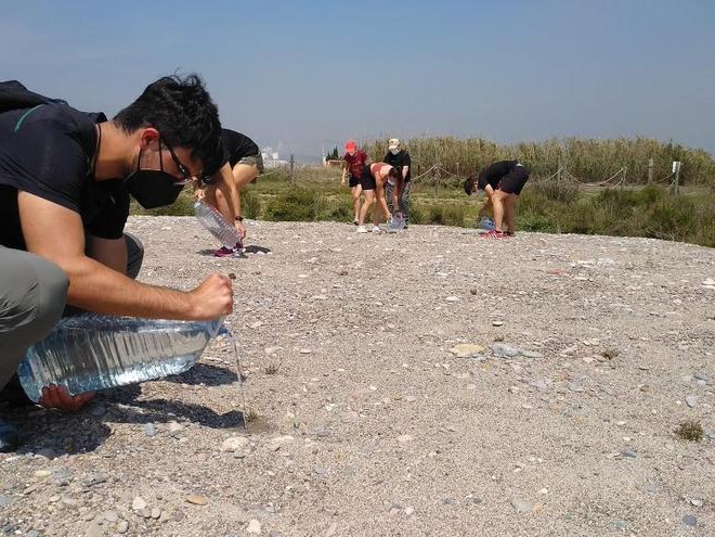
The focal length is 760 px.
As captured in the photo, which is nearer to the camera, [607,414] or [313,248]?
[607,414]

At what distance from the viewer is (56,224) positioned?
89.9 inches

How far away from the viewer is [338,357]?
4311 mm

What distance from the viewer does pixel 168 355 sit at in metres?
2.99

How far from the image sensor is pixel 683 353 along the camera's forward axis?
4.53 m

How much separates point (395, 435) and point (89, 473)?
4.13 feet

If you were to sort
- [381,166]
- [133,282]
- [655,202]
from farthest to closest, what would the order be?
[655,202], [381,166], [133,282]

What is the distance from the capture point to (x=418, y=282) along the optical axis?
633 centimetres

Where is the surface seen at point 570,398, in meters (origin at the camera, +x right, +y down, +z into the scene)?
(1.04, 0.64, 3.78)

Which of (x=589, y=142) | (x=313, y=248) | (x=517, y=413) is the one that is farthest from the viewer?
(x=589, y=142)

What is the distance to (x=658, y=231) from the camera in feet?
40.3

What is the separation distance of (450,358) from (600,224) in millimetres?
9882

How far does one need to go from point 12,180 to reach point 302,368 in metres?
2.14

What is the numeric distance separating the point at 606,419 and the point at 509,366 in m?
0.80

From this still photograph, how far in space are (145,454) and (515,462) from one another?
1.39m

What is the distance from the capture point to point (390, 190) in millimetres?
11258

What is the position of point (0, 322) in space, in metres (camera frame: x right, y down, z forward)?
(-1.10, 0.17, 2.32)

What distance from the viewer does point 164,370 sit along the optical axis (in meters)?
3.01

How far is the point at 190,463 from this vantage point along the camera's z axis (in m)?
2.69

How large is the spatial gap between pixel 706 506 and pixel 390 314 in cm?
283

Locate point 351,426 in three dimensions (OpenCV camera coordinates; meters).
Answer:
(-0.03, 0.68, 3.31)

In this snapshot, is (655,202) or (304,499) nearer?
(304,499)

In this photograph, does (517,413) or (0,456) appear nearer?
(0,456)
